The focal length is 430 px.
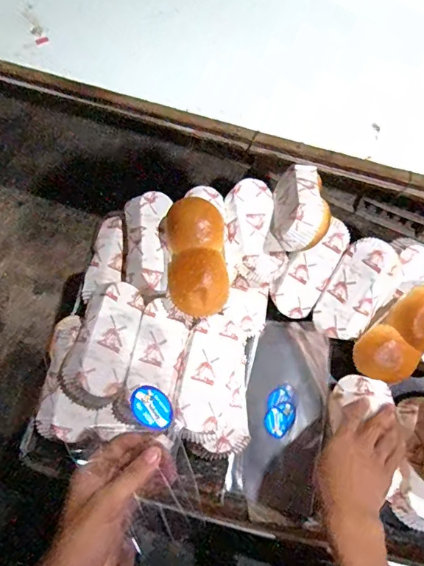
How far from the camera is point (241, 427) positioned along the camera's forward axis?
535mm

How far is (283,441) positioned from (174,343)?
19.7 centimetres

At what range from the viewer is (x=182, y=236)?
0.523m

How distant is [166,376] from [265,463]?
7.12 inches

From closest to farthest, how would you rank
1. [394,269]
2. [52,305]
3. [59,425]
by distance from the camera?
[59,425], [394,269], [52,305]

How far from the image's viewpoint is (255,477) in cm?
54.5

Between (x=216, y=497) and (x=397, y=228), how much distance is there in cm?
61.6

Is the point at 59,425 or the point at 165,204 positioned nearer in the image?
the point at 59,425

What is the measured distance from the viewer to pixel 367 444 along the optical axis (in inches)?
18.19

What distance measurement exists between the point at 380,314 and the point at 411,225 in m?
0.361

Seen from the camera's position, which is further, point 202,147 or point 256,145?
point 202,147

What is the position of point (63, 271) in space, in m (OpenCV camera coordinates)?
(-0.292, -0.022, 0.848)

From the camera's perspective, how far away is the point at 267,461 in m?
0.553

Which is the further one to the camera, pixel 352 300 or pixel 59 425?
pixel 352 300

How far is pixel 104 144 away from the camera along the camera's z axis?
2.745ft

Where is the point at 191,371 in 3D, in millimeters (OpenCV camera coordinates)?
(-24, 102, 501)

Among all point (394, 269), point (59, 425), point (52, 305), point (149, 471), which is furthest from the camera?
point (52, 305)

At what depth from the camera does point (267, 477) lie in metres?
0.545

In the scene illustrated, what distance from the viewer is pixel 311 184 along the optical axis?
21.40 inches

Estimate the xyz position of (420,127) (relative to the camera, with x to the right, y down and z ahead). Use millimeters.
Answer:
(301, -224, 620)

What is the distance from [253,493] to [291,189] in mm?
387

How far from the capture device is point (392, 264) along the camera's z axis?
543 mm

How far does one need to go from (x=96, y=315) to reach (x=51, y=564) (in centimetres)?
25.8
